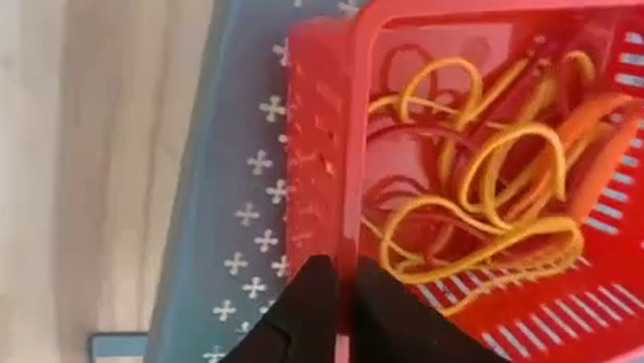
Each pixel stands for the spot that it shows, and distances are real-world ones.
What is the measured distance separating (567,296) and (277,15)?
14.1 cm

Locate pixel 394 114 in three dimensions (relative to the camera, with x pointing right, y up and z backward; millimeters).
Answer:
(21, 20, -156)

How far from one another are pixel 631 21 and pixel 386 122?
100mm

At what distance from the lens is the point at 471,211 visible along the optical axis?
0.559 feet

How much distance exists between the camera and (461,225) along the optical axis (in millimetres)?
170

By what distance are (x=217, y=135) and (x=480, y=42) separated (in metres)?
0.09

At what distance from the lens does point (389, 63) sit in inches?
6.00

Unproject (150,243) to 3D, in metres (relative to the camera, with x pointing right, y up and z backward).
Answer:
(-0.101, -0.036, -0.301)

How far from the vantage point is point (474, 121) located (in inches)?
6.63

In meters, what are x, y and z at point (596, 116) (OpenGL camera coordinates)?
(0.091, 0.021, -0.177)

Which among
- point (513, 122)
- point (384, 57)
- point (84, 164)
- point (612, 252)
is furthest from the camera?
point (84, 164)

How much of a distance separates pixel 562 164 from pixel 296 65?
96 mm

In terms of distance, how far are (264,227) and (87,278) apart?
0.19 m

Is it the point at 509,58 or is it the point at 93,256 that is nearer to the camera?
the point at 509,58

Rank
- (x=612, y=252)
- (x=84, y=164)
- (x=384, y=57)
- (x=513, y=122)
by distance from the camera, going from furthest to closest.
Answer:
(x=84, y=164), (x=612, y=252), (x=513, y=122), (x=384, y=57)

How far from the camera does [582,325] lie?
180 mm

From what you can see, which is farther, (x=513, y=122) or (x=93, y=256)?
(x=93, y=256)

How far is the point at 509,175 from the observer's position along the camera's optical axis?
182 millimetres

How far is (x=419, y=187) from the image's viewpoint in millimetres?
168

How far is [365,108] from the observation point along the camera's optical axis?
0.305 feet

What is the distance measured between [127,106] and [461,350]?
0.25m

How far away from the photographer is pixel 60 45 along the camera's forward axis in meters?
0.25

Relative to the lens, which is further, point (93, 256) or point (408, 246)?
point (93, 256)
